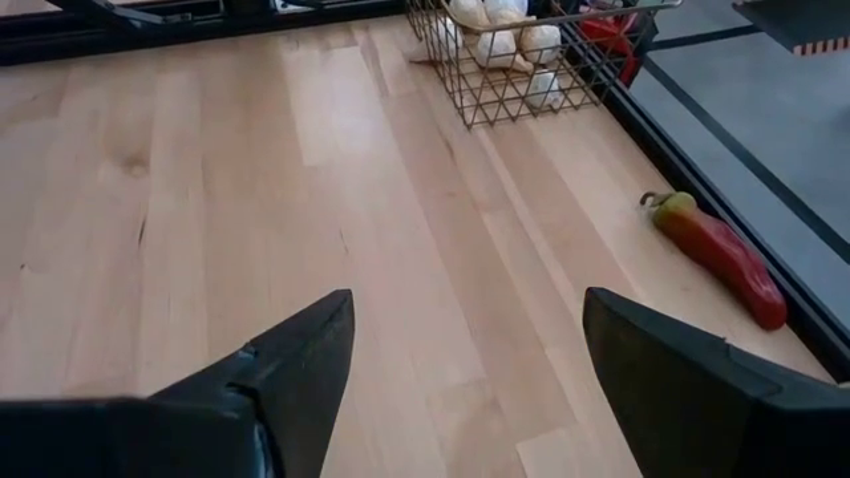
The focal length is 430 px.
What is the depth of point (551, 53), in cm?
49.9
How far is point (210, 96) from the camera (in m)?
0.469
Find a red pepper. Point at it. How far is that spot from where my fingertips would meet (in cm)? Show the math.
Where the fingertips would meet: pixel (466, 312), depth ~ 10.9 cm
Red pepper: pixel (700, 234), depth ~ 35.1 cm
Forward = object depth - fingertip depth = 35.1 - 10.9 = 24.2 cm
Right of the fingertips ~ 21.5 cm
Down from the fingertips ~ -2.2 cm
Straight-line distance = sqrt(forward**2 + right**2 + down**2) = sqrt(24.2**2 + 21.5**2 + (-2.2)**2) = 32.4 cm
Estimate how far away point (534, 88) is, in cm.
47.0
